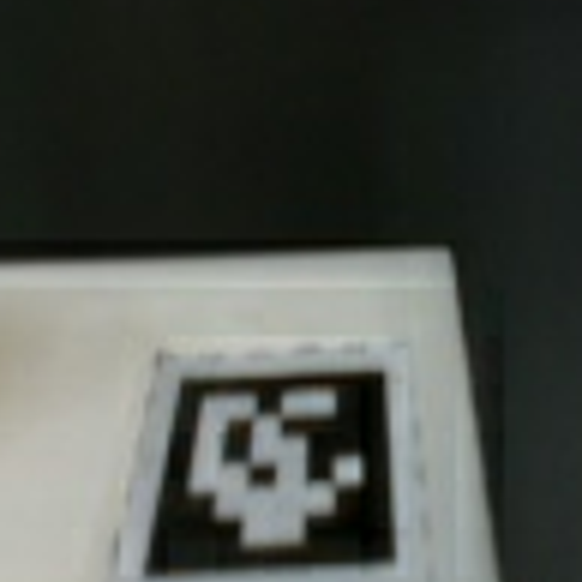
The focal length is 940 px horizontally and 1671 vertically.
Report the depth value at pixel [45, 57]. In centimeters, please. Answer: It's about 14.3 centimeters away.
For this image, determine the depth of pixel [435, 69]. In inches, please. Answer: It's 5.1 inches away.
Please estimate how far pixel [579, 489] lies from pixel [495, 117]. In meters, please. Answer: 0.034 meters
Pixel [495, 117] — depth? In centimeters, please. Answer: The depth is 13.0 centimeters.
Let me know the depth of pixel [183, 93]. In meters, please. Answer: Around 0.139 meters.
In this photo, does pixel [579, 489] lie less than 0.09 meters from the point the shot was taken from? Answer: No.
